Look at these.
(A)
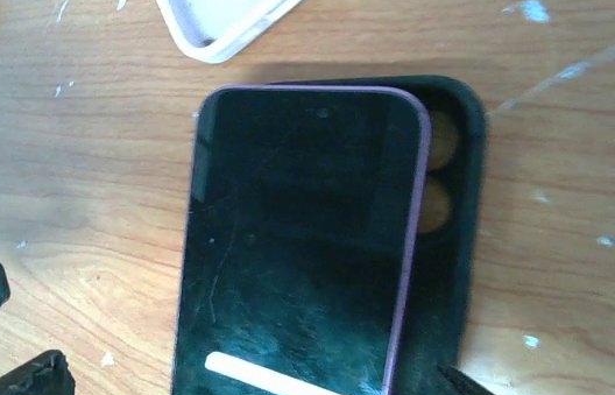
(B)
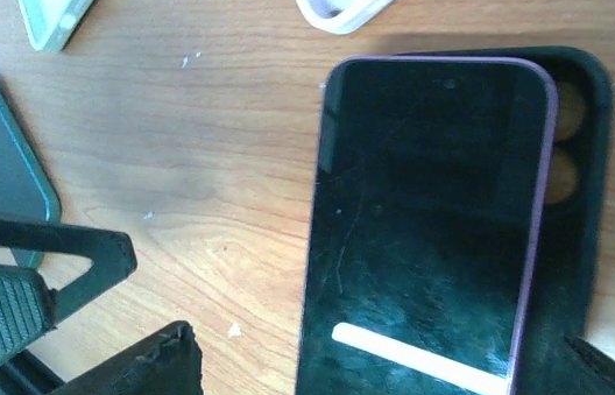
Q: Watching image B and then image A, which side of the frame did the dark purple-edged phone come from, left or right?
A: right
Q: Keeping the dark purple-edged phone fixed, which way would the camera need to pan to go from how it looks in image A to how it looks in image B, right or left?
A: left
